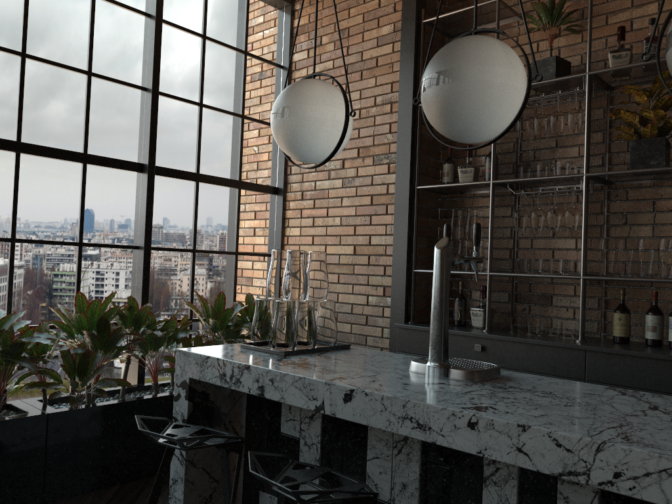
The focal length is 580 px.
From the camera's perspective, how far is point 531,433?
1355mm

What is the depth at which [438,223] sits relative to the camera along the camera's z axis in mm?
4265

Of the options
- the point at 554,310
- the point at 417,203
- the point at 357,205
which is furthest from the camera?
the point at 357,205

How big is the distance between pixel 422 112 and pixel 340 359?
0.96 m

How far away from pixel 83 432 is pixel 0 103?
1.89 meters

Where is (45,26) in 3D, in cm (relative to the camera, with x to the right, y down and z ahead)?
(-173, -134, 346)

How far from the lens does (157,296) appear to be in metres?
4.03

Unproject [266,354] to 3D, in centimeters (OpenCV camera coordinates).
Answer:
(-27, 40, 229)

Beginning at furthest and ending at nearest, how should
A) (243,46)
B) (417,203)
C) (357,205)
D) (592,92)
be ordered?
(243,46), (357,205), (417,203), (592,92)

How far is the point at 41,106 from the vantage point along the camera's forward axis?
345 cm

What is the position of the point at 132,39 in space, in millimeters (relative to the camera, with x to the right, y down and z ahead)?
(-1353, -1419, 3877)

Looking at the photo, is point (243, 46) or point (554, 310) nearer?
point (554, 310)

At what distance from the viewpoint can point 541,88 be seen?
11.8 ft

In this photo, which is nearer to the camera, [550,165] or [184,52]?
[550,165]

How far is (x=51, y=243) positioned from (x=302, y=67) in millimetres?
2401

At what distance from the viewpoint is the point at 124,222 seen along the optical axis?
12.6 ft

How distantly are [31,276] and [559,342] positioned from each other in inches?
119

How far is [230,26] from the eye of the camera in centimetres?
447

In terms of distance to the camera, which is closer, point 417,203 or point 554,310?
point 554,310

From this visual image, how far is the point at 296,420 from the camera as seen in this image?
85.1 inches

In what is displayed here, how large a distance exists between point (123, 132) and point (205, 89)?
773 millimetres

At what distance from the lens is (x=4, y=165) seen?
130 inches

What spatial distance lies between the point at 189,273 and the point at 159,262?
10.0 inches
